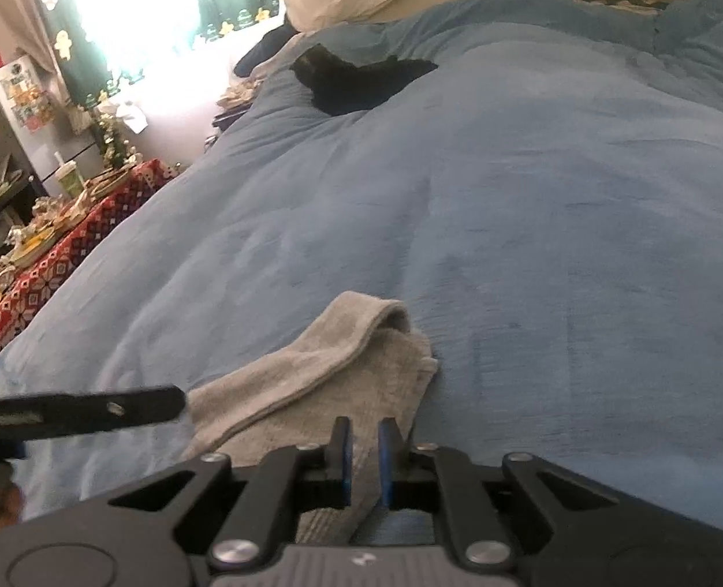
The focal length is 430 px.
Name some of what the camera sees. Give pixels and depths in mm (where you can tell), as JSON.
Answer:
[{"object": "red patterned cloth", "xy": [49, 267], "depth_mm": 1254}, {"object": "fridge", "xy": [15, 117]}, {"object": "blanket", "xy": [611, 232], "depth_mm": 250}, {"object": "black garment", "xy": [356, 79], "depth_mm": 1020}]

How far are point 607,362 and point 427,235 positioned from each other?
19.4 centimetres

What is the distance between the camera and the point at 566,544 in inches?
2.32

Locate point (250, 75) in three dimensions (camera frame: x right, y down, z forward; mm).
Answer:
(-572, -1142, 1973)

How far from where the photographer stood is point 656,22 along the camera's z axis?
3.145 feet

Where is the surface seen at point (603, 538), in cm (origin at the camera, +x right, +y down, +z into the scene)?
(4.4, 4.3, 5.9)

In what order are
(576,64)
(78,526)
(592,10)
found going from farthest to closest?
(592,10), (576,64), (78,526)

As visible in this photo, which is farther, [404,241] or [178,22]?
[178,22]

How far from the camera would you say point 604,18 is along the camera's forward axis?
1.007 meters

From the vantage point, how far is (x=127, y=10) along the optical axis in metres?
1.968

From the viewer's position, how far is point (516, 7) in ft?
3.573

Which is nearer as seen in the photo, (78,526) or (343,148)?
(78,526)

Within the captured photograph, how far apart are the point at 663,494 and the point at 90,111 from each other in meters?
3.531

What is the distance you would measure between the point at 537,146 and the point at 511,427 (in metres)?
0.295

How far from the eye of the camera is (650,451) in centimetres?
14.8

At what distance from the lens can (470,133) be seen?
1.543 feet

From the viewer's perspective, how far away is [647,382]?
0.560ft

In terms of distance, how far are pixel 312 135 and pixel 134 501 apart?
87.1 cm
